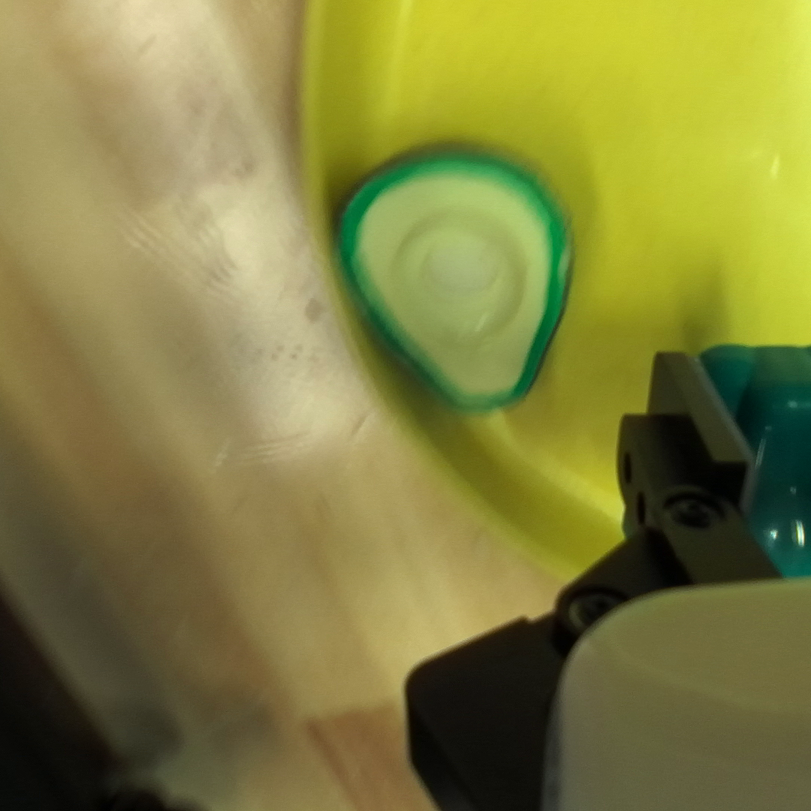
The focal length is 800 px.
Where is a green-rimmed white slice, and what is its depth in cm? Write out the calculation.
Position in the image: (453, 224)
Endpoints: (375, 174), (547, 345)
Apparent size = √((547 - 375)² + (345 - 174)²) = 243 px
Physical size ≈ 5.3 cm
Distance = focal length · physical size / apparent size = 800 · 5.3 / 243 = 17.4 cm
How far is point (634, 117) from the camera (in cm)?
17.5
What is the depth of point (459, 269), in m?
0.172
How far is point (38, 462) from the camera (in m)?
0.228
